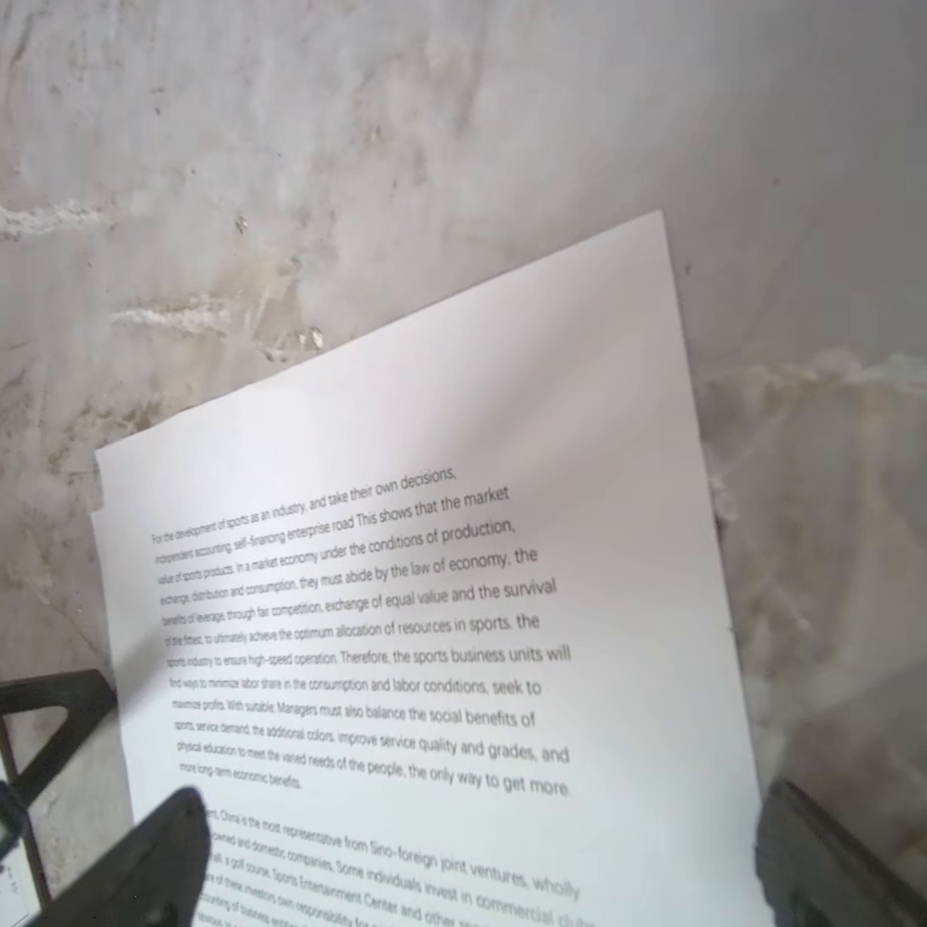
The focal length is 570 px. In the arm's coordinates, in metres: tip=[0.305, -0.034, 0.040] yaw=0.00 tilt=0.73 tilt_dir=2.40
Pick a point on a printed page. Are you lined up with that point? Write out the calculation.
Printed page: pixel (415, 576)
Going straight down, the gripper lands at: (552, 749)
Offset right in the picture: about -0.036 m
Offset up in the picture: about 0.031 m
Picture right, in the arm's axes = (cos(yaw), sin(yaw)) = (cos(0.00), sin(0.00)) = (1.000, 0.000)
Picture up, in the arm's axes = (-sin(yaw), cos(yaw)) = (0.000, 1.000)
Move = offset right * picture right + offset up * picture up = -0.036 * (1.000, 0.000) + 0.031 * (0.000, 1.000) = (-0.036, 0.031) m
Target = tip + move = (0.305, -0.034) + (-0.036, 0.031) = (0.269, -0.003) m
Distance to move = sqrt((-0.036)^2 + 0.031^2) = 0.048 m
Lined up (within 0.02 m)? 0.048 >= 0.02, so no
